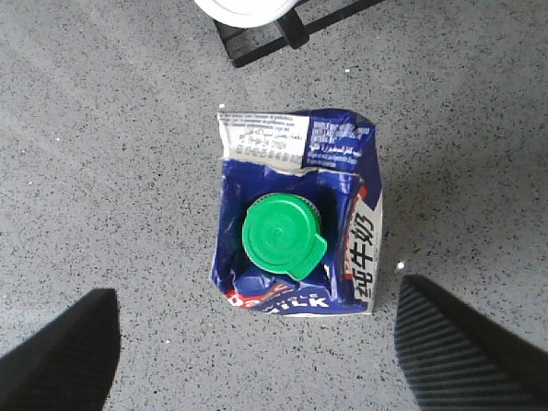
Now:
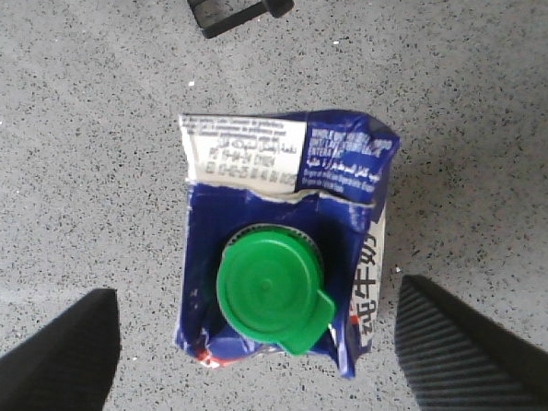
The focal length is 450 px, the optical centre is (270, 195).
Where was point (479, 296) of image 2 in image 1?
[473, 289]
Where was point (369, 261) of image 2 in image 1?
[366, 240]
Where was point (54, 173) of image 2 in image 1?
[103, 182]
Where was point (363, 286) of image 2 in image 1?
[359, 257]
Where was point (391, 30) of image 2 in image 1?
[396, 60]
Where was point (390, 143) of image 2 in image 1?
[368, 129]
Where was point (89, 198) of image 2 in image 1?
[132, 203]
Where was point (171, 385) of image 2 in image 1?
[199, 365]
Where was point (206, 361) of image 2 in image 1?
[233, 299]
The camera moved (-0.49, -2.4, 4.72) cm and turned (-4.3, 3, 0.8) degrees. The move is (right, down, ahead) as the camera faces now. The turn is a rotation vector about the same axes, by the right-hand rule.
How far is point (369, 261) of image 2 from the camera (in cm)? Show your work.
In image 1: (366, 240)
Lens distortion: small
With the camera's turn undone = (366, 240) rotated by (4.3, -3, -0.8) degrees = (342, 205)
Parallax in y = 205 - 261 = -56 px
Pixels from centre = 205 - 195 = 10 px
Depth = (focal length * move down - pixels from centre * move ahead) / parallax = (450 * (-2.4) - 10 * 4.72) / (-56) = (-1080 - 47.2) / (-56) = -1127.2 / (-56) = 20.1 cm
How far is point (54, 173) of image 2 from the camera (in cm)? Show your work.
In image 1: (103, 182)
Lens distortion: small
With the camera's turn undone = (103, 182) rotated by (4.3, -3, -0.8) degrees = (74, 150)
Parallax in y = 150 - 173 = -23 px
Pixels from centre = 150 - 195 = -45 px
Depth = (focal length * move down - pixels from centre * move ahead) / parallax = (450 * (-2.4) - (-45) * 4.72) / (-23) = (-1080 - (-212.4)) / (-23) = -867.6 / (-23) = 37.7 cm
